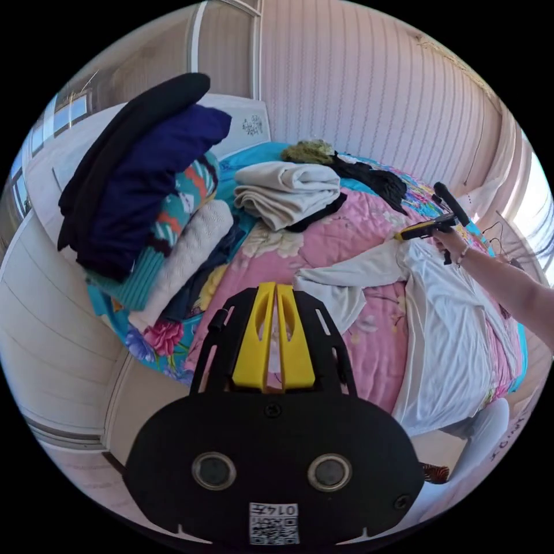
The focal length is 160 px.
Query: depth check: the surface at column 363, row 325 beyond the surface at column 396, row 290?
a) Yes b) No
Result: b
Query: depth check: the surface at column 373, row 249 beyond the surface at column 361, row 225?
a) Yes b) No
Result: b
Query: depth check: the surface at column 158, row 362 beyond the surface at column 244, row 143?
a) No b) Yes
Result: a
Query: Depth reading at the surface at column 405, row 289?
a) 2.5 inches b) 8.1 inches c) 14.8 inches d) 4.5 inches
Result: c
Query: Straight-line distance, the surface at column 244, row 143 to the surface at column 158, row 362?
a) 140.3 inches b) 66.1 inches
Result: b
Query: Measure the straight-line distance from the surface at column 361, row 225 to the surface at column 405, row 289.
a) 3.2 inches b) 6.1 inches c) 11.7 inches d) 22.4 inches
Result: c
